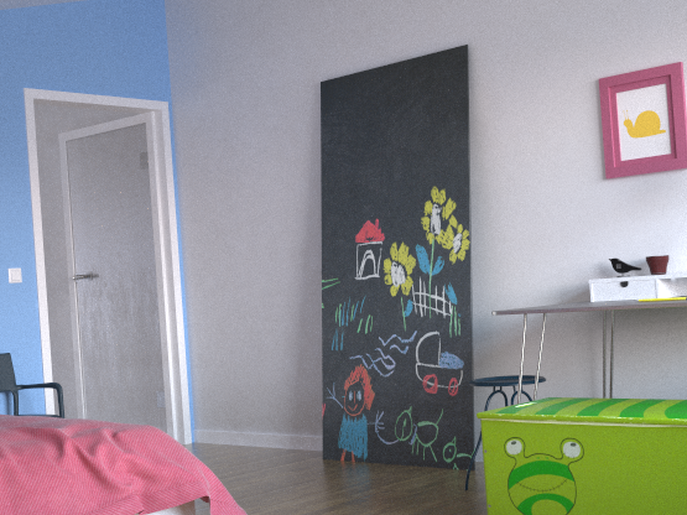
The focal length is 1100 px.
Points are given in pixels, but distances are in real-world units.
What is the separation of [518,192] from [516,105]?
0.40 m

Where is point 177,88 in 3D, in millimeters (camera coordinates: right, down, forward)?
(-1032, -1049, 6787)

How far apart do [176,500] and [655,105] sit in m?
2.60

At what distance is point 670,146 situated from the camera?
4690 millimetres

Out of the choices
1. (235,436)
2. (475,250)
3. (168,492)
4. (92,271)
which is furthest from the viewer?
(92,271)

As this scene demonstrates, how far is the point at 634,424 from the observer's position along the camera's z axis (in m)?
3.47

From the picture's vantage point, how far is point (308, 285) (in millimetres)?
6093

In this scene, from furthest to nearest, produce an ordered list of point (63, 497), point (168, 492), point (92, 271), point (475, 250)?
1. point (92, 271)
2. point (475, 250)
3. point (168, 492)
4. point (63, 497)

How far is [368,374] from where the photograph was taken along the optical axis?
5.58m

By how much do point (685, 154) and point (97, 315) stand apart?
403 centimetres

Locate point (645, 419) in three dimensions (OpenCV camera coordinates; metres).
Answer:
(0.93, 0.50, 3.43)

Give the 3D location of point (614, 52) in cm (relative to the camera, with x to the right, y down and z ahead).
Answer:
(117, -89, 486)

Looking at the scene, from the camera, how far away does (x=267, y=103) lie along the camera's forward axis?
6268mm

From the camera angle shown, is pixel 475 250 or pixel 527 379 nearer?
pixel 527 379

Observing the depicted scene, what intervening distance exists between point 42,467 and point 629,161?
2782 millimetres

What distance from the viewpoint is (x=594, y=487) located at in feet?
11.7

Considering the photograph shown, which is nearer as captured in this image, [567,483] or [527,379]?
[567,483]

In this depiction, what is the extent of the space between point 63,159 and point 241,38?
1.70 m

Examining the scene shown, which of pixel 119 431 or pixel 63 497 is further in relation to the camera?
pixel 119 431

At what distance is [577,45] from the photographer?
196 inches

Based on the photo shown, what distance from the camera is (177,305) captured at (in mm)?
6728

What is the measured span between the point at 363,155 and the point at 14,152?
6.32ft

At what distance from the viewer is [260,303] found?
6.35 m
